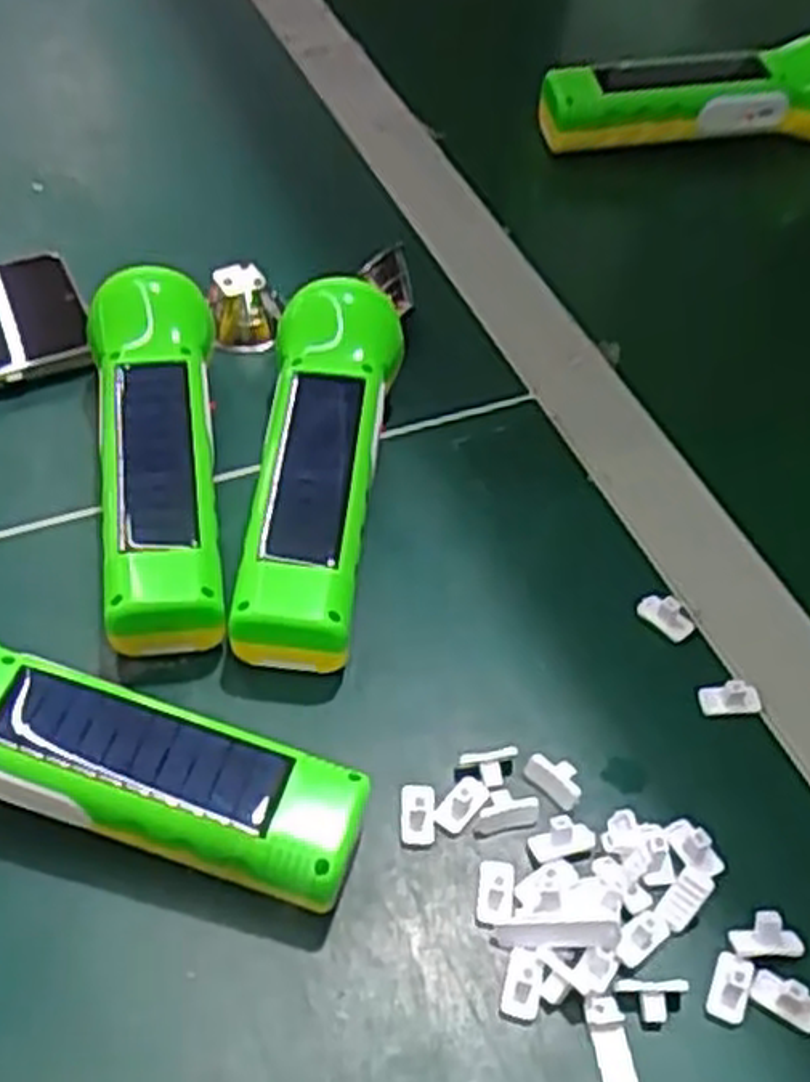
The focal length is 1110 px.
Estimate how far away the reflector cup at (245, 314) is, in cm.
49.8
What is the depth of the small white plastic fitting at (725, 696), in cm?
38.6
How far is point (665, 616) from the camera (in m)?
0.402
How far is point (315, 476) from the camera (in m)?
0.400
